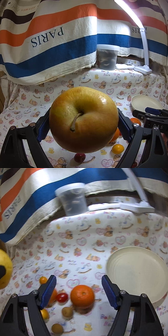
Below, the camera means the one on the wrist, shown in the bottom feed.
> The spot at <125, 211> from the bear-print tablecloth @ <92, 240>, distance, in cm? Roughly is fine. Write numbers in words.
fifteen centimetres
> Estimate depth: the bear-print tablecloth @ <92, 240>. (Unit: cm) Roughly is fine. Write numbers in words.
twenty-six centimetres
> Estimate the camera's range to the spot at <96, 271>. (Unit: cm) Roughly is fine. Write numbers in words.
twenty-two centimetres
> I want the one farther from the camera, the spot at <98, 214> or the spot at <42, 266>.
the spot at <42, 266>
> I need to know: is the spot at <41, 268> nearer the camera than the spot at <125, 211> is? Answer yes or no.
no
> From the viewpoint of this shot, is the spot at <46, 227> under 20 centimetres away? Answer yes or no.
no
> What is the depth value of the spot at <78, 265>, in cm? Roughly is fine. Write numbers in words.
twenty-five centimetres
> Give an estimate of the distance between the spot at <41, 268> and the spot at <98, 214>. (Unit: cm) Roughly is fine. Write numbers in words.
twenty-eight centimetres
